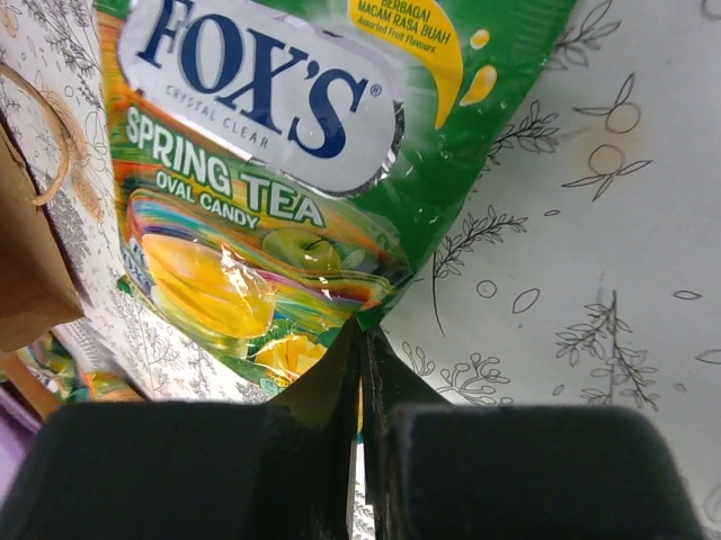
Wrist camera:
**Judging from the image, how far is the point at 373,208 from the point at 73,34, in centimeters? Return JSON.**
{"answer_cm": 17.2}

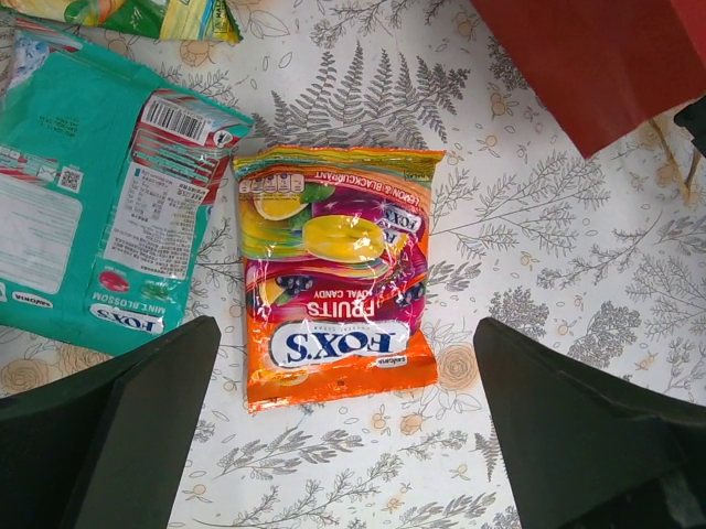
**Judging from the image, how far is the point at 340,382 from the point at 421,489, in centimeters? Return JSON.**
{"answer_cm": 12.7}

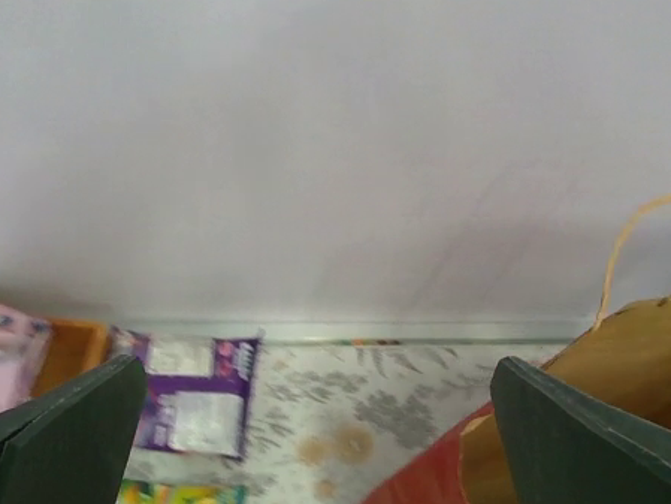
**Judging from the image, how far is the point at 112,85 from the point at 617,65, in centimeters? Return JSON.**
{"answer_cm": 34.2}

